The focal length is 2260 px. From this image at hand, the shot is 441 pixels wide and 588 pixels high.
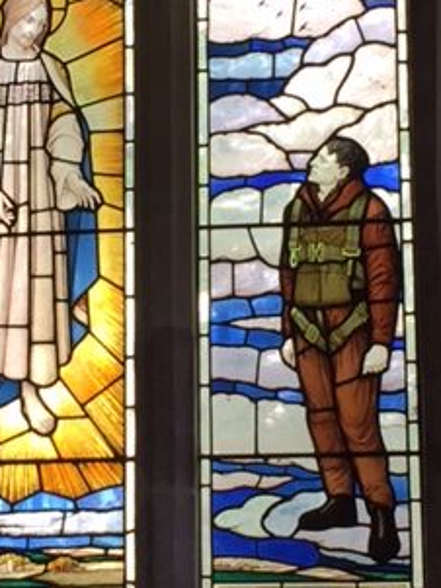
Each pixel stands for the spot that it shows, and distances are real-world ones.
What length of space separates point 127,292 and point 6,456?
57 cm

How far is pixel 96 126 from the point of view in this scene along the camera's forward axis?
21.4 ft

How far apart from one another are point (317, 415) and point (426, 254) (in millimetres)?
536

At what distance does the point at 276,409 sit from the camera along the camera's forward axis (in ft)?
20.6

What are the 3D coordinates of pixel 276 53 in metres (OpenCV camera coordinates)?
(0.16, -0.69, 6.50)

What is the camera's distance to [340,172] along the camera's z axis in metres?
6.40

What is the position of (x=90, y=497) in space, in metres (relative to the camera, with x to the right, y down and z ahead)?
(-0.36, 0.56, 6.25)

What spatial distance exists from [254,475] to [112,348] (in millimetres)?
540

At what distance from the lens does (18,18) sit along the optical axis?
262 inches

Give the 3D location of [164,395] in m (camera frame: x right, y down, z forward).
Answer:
(-0.15, 0.28, 6.23)

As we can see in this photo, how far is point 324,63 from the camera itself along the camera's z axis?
6.48 meters

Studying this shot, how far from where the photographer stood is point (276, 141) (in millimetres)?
6438

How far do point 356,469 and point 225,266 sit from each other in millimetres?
680

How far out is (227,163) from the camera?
6426 millimetres

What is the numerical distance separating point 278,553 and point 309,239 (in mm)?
886

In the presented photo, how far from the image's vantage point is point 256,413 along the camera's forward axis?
6.26 m

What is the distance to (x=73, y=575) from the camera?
20.4 ft

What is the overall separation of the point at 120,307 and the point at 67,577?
765 millimetres
